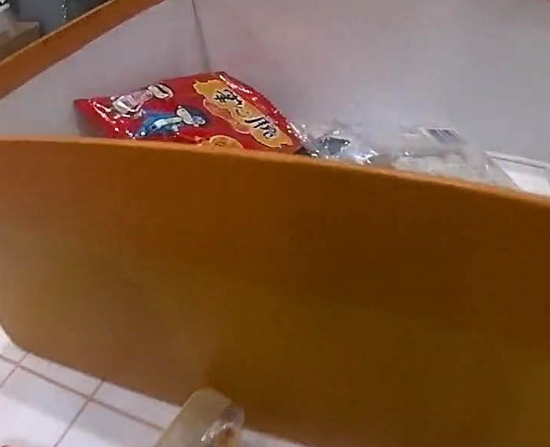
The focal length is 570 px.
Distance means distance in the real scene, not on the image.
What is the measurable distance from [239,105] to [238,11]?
66 mm

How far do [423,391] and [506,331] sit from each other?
34 millimetres

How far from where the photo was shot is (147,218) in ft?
0.48

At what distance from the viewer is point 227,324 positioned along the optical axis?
159 mm

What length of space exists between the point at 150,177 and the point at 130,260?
34mm

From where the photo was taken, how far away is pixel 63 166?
5.78 inches

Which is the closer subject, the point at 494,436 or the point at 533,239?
the point at 533,239

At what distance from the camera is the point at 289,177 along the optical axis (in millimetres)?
119

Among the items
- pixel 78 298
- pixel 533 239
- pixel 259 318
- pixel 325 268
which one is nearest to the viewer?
pixel 533 239

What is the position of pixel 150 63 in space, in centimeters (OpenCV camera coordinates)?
(-7.2, -9.4, 31.7)

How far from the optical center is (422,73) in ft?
1.02

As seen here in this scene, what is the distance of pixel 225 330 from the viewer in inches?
6.35

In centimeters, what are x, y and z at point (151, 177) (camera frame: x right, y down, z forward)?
(-2.9, -1.2, 13.6)

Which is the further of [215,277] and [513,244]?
[215,277]

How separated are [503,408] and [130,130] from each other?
202 millimetres

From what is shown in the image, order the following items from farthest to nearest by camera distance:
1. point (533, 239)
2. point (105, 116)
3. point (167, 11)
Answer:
point (167, 11) → point (105, 116) → point (533, 239)

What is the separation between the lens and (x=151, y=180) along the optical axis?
0.14 metres

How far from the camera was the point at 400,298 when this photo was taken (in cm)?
12.6

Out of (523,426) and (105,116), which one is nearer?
(523,426)

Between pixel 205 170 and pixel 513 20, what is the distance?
0.22 metres

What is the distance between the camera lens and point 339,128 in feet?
1.15

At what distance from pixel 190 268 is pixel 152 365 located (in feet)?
0.21

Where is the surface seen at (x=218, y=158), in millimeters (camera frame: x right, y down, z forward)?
(-12, -14, 124)
